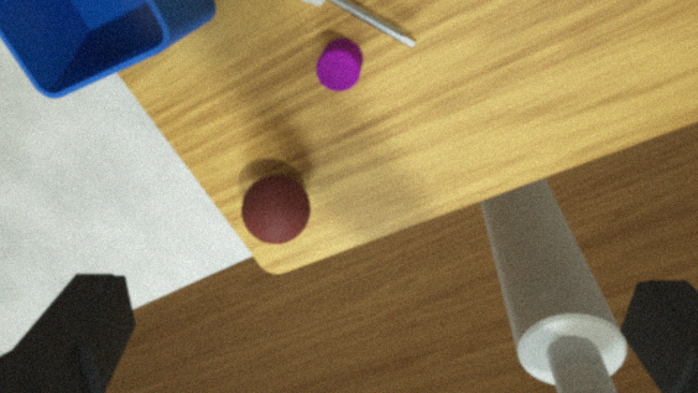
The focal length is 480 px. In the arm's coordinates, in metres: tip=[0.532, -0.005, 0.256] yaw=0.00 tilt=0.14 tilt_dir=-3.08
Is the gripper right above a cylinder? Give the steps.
Cylinder: pixel (339, 65)
Going straight down, the gripper lands at: (398, 4)
Error right in the picture: about -0.036 m
Error up in the picture: about -0.037 m
Picture right, in the arm's axes = (cos(yaw), sin(yaw)) = (cos(0.00), sin(0.00)) = (1.000, 0.000)
Picture up, in the arm's axes = (-sin(yaw), cos(yaw)) = (0.000, 1.000)
Move = error right * picture right + error up * picture up = -0.036 * (1.000, 0.000) + (-0.037) * (0.000, 1.000) = (-0.036, -0.037) m
Target = tip + move = (0.532, -0.005) + (-0.036, -0.037) = (0.496, -0.042) m
Length of the move = sqrt((-0.036)^2 + (-0.037)^2) = 0.052 m
Lined up (within 0.02 m)? 0.052 >= 0.02, so no
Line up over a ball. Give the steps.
Ball: pixel (275, 208)
Going straight down, the gripper lands at: (398, 4)
Error right in the picture: about -0.081 m
Error up in the picture: about -0.148 m
Picture right, in the arm's axes = (cos(yaw), sin(yaw)) = (cos(0.00), sin(0.00)) = (1.000, 0.000)
Picture up, in the arm's axes = (-sin(yaw), cos(yaw)) = (0.000, 1.000)
Move = error right * picture right + error up * picture up = -0.081 * (1.000, 0.000) + (-0.148) * (0.000, 1.000) = (-0.081, -0.148) m
Target = tip + move = (0.532, -0.005) + (-0.081, -0.148) = (0.451, -0.153) m
Length of the move = sqrt((-0.081)^2 + (-0.148)^2) = 0.169 m
Lined up before moving (within 0.02 m)? 0.169 >= 0.02, so no
